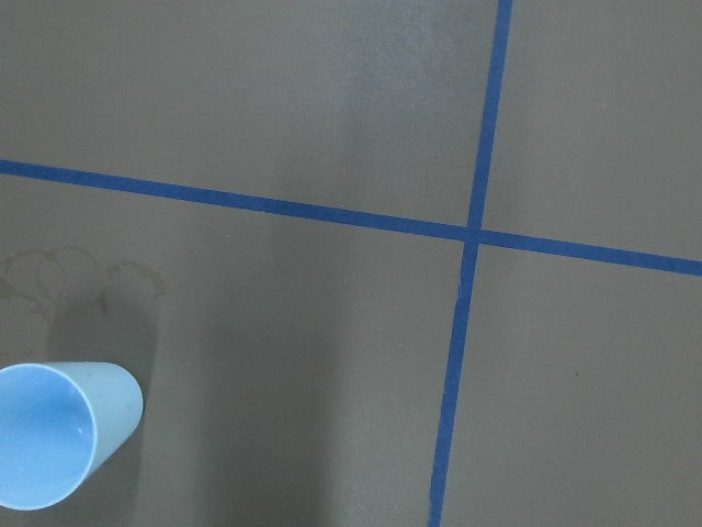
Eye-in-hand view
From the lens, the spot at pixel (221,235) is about 14.1 inches away.
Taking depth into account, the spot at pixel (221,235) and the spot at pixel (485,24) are 9.5 inches apart.
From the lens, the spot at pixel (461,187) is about 14.0 inches away.
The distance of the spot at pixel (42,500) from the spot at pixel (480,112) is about 14.3 inches.
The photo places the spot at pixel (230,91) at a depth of 14.2 inches.
